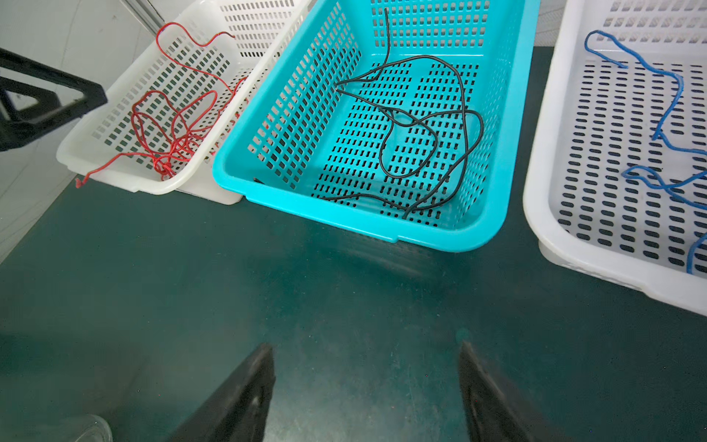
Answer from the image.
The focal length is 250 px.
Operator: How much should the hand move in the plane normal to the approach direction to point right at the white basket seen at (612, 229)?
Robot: 0.227 metres right; 0.027 metres down
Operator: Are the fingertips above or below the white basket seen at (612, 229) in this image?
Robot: below
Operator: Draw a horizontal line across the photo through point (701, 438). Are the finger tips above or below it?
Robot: above
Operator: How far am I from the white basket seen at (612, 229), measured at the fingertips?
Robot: 0.264 metres
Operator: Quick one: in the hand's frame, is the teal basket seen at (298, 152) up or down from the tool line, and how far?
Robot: 0.008 metres up
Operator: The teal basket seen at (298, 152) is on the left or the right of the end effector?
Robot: left
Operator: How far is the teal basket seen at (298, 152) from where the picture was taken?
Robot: 0.322 metres
